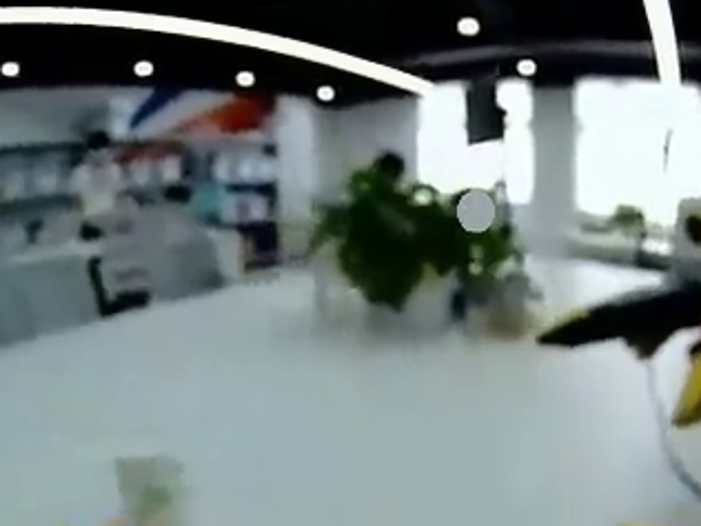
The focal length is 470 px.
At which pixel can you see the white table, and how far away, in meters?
[331,391], 0.614 meters

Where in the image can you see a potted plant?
(400,236)

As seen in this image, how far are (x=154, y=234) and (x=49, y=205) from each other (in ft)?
11.200

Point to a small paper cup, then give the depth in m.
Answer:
(149,491), 0.305 m

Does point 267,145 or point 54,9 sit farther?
point 267,145

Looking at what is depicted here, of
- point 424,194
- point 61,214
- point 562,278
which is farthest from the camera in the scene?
point 61,214

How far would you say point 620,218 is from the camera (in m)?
3.696

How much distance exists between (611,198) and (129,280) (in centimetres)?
475.0

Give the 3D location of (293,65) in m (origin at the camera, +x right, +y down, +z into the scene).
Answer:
(-0.749, -2.765, 6.140)

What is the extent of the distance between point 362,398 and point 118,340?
532 millimetres

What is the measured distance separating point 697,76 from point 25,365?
230.29 inches

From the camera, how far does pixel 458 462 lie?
1.432 feet

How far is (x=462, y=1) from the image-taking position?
3.833m

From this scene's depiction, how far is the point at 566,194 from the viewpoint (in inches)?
197.17

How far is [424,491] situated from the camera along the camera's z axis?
0.391 metres

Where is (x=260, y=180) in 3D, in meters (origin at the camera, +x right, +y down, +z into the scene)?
(-1.171, -1.104, 6.133)

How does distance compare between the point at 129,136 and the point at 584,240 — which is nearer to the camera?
the point at 584,240

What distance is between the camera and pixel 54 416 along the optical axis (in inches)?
20.41

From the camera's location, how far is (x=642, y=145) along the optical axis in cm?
438.3

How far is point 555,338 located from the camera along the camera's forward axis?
333 millimetres
